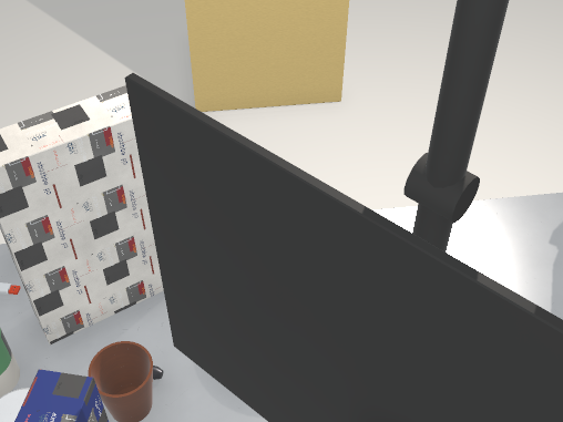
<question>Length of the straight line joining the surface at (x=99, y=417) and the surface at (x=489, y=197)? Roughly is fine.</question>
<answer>1.7 metres</answer>
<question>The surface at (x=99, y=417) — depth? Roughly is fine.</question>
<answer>0.7 metres</answer>
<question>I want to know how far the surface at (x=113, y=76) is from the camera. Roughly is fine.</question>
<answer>2.6 metres</answer>
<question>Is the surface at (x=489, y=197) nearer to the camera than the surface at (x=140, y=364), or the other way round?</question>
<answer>the surface at (x=140, y=364)</answer>
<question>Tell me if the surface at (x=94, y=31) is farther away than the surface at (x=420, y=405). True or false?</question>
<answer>true</answer>
